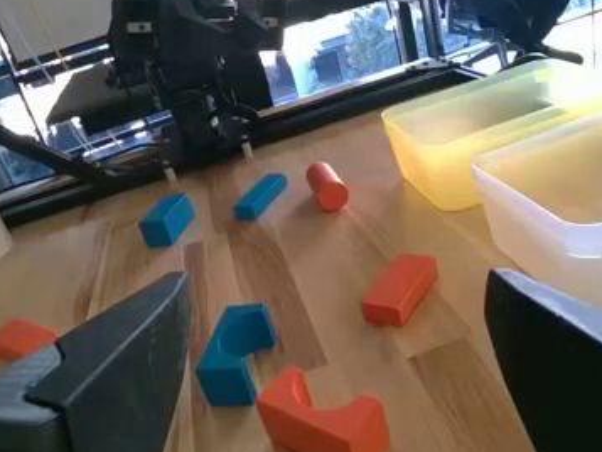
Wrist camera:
**Question:** With respect to the blue block seen at (241, 334), does a rightward slide of the gripper in the camera image move it toward it or away from it?
**Answer:** away from it

**Question:** A tray lid slides in from the camera's right side. Which is hidden last: the blue block seen at (241, 334) or the red-orange bar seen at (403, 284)?
**Answer:** the blue block

**Question:** Sweeping a ruler's edge top-to-bottom across the picture, which object does it meet first, the red-orange bar or the red cylinder seen at (327, 188)?
**Answer:** the red cylinder

**Question:** If an object sitting exactly at the photo's centre swapped places with the red-orange bar, which way would the red-orange bar move, left or right?
**Answer:** left

